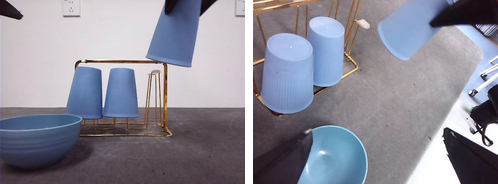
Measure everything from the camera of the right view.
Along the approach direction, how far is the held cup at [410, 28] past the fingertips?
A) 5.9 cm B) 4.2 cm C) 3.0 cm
A)
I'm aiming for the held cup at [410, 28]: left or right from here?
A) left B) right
B)
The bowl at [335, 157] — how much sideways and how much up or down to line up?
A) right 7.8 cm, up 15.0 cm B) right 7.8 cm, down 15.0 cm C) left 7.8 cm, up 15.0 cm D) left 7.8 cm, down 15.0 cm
D)
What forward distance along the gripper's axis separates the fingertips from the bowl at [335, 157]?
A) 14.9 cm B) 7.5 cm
A)
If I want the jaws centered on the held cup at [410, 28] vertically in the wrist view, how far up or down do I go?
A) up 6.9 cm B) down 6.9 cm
A)
